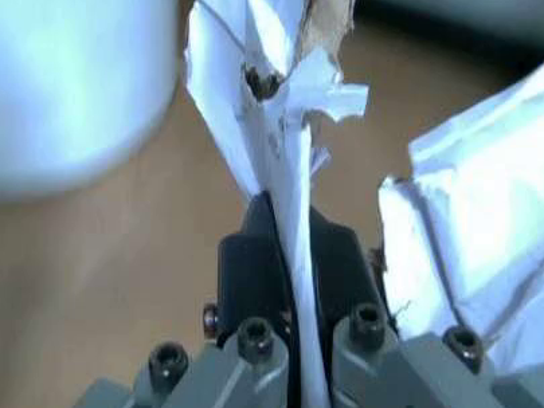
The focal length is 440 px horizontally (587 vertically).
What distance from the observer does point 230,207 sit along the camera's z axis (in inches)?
17.94

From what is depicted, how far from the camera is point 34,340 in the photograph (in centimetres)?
34.2

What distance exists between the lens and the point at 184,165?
0.487m

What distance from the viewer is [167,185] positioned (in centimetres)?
46.5

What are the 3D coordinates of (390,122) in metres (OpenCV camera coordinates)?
(0.150, -0.078, 0.575)

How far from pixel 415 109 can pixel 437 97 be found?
45 mm

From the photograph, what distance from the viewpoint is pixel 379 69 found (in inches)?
25.62

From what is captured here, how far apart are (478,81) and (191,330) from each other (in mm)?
506

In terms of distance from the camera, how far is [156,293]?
383 mm

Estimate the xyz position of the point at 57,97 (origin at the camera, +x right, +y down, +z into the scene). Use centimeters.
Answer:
(-20.2, -7.5, 39.0)

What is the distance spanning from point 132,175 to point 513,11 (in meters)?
0.525

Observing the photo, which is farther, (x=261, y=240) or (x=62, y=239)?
(x=62, y=239)

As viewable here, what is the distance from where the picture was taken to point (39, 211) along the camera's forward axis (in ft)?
1.395

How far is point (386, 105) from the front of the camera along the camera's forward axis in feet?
1.956

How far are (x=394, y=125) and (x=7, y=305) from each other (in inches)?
18.25

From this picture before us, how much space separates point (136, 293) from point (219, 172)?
0.150 meters

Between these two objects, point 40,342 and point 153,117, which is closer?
point 40,342

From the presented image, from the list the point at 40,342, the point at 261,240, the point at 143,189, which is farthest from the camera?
the point at 143,189

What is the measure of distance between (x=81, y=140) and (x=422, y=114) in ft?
1.401

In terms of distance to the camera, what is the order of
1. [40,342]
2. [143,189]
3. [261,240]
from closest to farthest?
[261,240] < [40,342] < [143,189]

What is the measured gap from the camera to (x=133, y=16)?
42.2cm

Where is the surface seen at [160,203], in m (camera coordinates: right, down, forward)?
(-0.119, 0.000, 0.449)

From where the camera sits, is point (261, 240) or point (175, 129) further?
point (175, 129)
